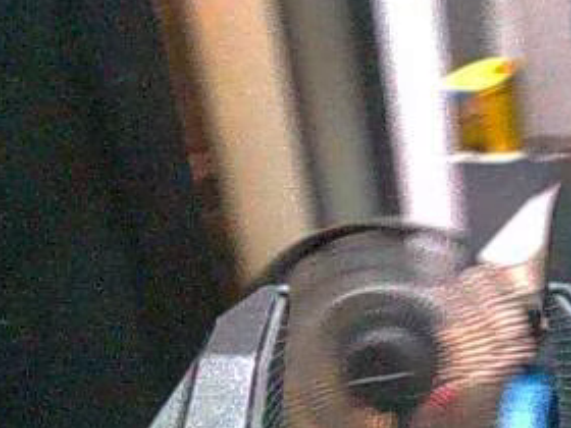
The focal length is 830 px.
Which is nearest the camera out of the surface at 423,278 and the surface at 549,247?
surface at 549,247
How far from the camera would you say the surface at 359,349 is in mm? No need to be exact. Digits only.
859
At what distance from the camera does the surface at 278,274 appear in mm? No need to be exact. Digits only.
860
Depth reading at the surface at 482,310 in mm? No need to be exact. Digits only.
818
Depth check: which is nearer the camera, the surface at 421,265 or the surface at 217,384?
surface at 217,384
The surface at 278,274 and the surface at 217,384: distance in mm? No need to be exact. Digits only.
776
